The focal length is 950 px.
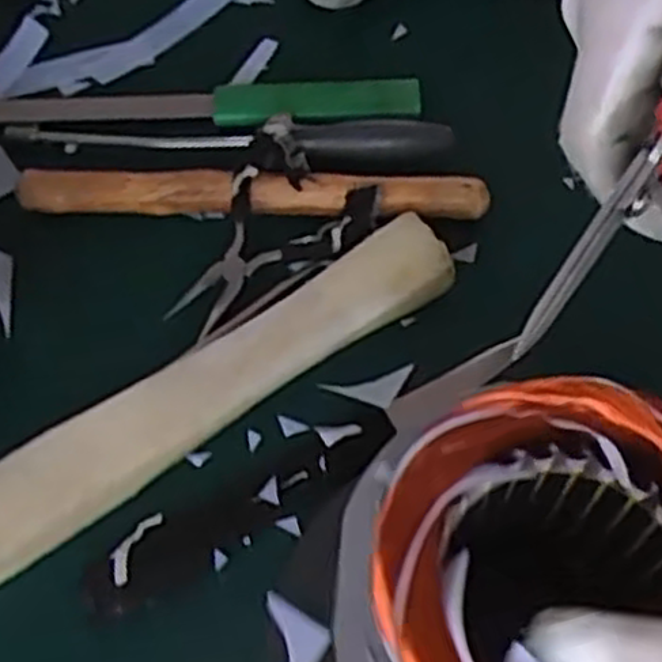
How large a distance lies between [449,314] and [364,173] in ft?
0.297

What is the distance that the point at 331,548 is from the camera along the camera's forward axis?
425 mm

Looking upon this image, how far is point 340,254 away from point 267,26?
17.2 centimetres

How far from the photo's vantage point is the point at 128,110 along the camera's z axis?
541 mm

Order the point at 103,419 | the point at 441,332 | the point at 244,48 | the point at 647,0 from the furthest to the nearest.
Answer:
1. the point at 244,48
2. the point at 441,332
3. the point at 103,419
4. the point at 647,0

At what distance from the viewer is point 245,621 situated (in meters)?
0.418

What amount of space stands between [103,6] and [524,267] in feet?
0.974

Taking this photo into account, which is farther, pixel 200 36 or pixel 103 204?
pixel 200 36

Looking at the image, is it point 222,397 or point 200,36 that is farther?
point 200,36

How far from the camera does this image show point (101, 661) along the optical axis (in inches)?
16.06

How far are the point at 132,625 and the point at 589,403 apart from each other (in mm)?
228

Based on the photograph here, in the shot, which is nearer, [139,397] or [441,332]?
[139,397]

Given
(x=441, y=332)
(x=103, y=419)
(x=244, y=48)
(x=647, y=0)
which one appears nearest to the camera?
(x=647, y=0)

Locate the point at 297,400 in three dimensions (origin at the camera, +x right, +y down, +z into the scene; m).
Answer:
(-0.016, 0.034, 0.462)

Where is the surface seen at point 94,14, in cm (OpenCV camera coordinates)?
(-14.0, -18.8, 58.0)

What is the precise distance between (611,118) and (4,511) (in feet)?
0.961

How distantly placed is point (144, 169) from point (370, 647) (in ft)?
1.012

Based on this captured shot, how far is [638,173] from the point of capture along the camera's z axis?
0.281m

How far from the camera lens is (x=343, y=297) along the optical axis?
0.454 meters

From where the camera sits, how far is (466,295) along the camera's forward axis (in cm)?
49.4

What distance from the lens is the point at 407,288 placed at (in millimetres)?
460

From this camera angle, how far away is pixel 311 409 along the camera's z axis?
460 mm

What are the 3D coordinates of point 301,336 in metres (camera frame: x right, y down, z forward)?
(-0.014, 0.003, 0.448)
